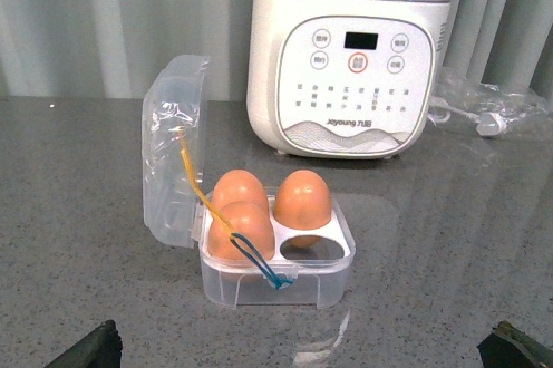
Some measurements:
1. If the lid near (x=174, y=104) slides right in the image, does the sideways gap between it and the egg near (x=302, y=203) get smaller?
yes
2. To switch this shot from landscape to portrait, suppose you rotate it a quarter turn to the right, clockwise. Would the lid then sit below or above the egg near (x=302, y=203)?
above
